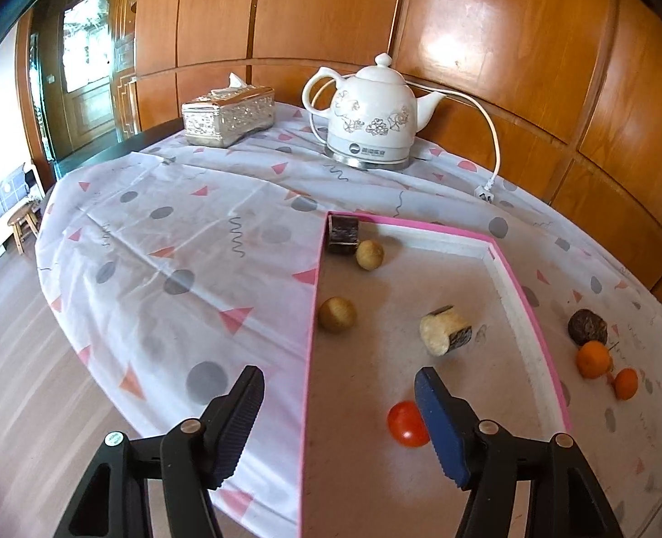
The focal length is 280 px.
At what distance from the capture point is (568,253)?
0.321 meters

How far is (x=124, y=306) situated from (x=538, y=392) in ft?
1.171

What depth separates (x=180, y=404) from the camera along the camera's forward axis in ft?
0.497

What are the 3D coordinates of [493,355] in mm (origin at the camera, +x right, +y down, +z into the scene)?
(135, 69, 195)

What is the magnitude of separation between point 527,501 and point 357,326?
192 mm

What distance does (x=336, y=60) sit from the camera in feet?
1.589

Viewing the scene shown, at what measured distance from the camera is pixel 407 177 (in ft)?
1.277

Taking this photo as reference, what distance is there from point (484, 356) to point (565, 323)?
6.20 inches

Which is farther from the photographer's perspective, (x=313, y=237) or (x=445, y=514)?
(x=313, y=237)

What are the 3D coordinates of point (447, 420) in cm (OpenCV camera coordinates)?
(3.7, 4.7, 7.3)

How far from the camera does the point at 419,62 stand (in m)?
0.408

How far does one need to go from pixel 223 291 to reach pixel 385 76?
38.7cm

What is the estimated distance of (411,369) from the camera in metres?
0.182

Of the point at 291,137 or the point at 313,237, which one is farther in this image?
the point at 291,137

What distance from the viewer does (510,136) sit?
1.311 ft

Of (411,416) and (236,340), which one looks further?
(236,340)

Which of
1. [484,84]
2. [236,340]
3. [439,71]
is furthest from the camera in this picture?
[439,71]

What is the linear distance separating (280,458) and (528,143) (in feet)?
1.917

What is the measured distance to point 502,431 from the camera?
0.062 meters

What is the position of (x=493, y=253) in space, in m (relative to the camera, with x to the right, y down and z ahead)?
(0.173, -0.020, 0.263)

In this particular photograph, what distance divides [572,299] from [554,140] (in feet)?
1.006

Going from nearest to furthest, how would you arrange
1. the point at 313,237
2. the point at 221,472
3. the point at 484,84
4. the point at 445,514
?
the point at 221,472 < the point at 445,514 < the point at 313,237 < the point at 484,84

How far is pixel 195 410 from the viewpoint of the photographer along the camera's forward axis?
0.488ft
